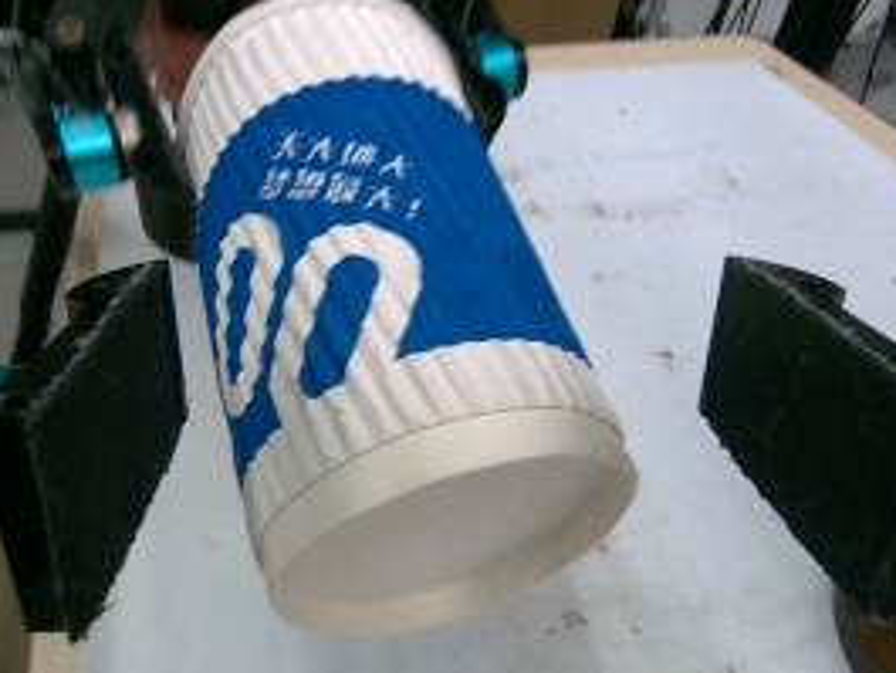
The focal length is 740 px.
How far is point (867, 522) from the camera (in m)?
0.07
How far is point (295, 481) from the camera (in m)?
0.09
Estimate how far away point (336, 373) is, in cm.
9.4
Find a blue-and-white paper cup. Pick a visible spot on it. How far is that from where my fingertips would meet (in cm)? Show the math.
Where the fingertips would meet: at (444, 386), depth ≈ 11.2 cm
Blue-and-white paper cup: at (437, 471), depth ≈ 8.7 cm
Ahead = object depth − fingertip depth = 8.7 − 11.2 = -2.5 cm
Right of the fingertips ≈ -0.3 cm
Down from the fingertips ≈ 0.9 cm
Total distance = √(ahead² + right² + down²) = √((-2.5)² + (-0.3)² + 0.9²) = 2.7 cm
